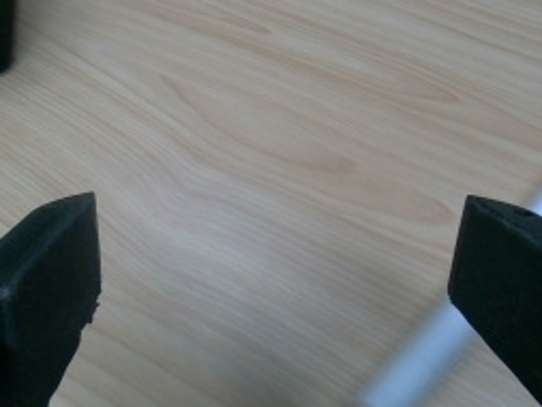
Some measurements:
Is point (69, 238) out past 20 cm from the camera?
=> no
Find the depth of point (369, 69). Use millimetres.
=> 229 mm
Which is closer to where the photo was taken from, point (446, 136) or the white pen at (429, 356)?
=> the white pen at (429, 356)
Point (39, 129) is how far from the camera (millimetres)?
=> 198 mm
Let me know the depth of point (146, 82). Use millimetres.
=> 218 mm
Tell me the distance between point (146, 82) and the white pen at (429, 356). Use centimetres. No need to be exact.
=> 17 cm
